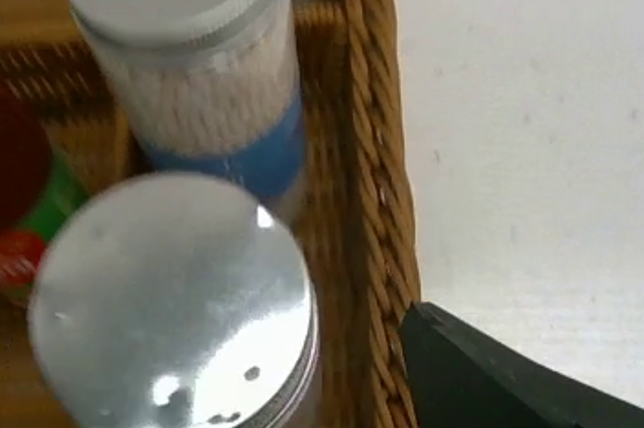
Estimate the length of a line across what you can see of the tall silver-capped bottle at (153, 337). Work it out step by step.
Real size ≈ 5.7 cm
Endpoints: (30, 337), (319, 337)
Size in pixels = 319 − 30 = 289 px
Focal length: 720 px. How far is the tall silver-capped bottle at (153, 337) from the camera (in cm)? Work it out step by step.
Distance = focal length × real size / size in pixels = 720 × 5.7 / 289 = 14.2 cm
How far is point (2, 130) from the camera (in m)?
0.210
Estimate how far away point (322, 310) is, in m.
0.291
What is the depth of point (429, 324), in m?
0.132
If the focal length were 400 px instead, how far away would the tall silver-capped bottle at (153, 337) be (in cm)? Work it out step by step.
Distance = focal length × real size / size in pixels = 400 × 5.7 / 289 = 7.9 cm
